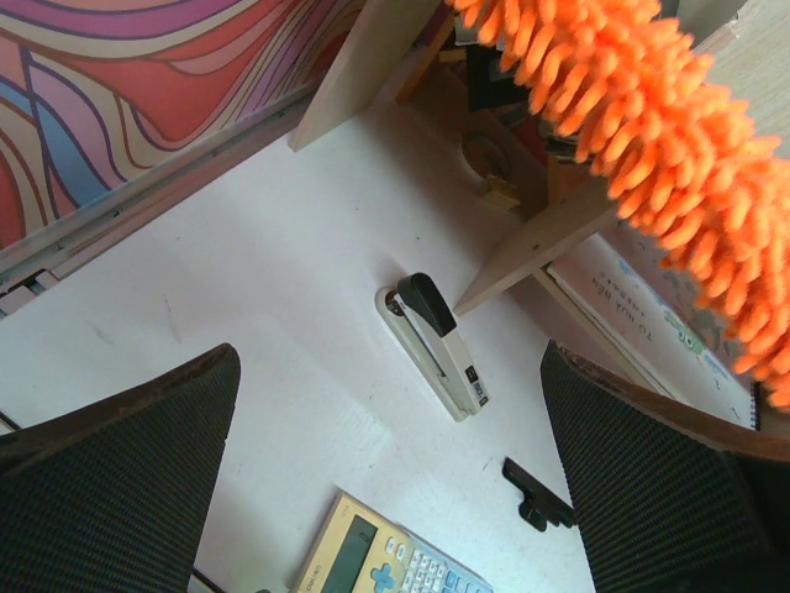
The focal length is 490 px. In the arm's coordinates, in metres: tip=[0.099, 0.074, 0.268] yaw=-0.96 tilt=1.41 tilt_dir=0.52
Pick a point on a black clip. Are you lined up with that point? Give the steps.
Black clip: pixel (541, 507)
Spot straight below the gripper: (205, 473)
Gap right in the image ≈ 0.319 m
Gap up in the image ≈ -0.008 m
Image right, in the arm's axes = (cos(yaw), sin(yaw)) = (cos(-0.96), sin(-0.96)) = (0.574, -0.819)
Image up, in the arm's axes = (-sin(yaw), cos(yaw)) = (0.819, 0.574)
Move = gap right × image right + gap up × image up = 0.319 × (0.574, -0.819) + (-0.008) × (0.819, 0.574) = (0.177, -0.266) m
Target = tip + move = (0.099, 0.074) + (0.177, -0.266) = (0.276, -0.192) m
Distance to move = √(0.177² + (-0.266)²) = 0.320 m
Lined up (within 0.02 m)? 0.320 ≥ 0.02, so no
